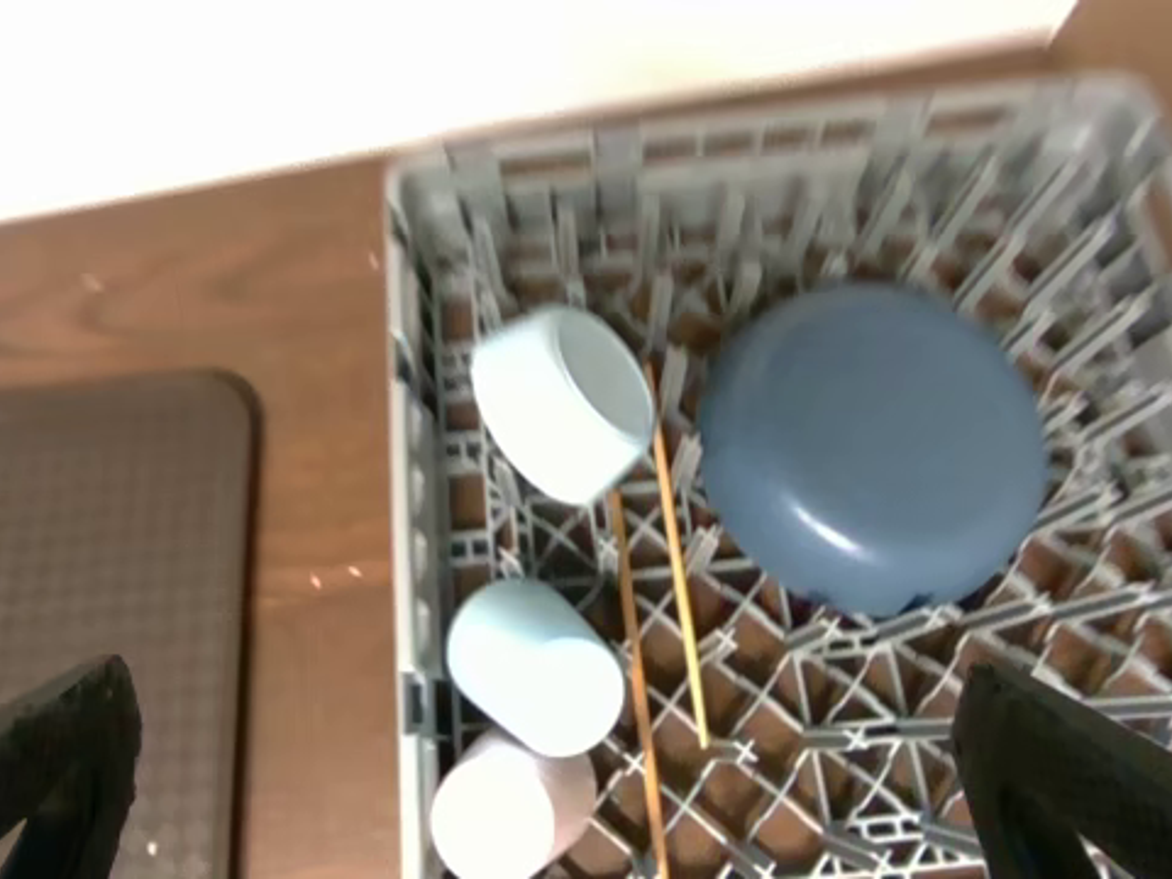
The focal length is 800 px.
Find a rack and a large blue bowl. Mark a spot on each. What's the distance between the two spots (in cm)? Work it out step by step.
Rack: pixel (413, 489), depth: about 43.6 cm
Large blue bowl: pixel (872, 440), depth: about 41.8 cm
Gap across the image: about 24.7 cm
Depth gap = 43.6 - 41.8 = 1.8 cm
Distance = sqrt(gap across the image^2 + depth gap^2) = sqrt(24.7^2 + 1.8^2) = 24.8 cm
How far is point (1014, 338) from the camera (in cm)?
51.3
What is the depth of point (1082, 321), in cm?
52.3
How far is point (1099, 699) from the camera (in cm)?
44.5
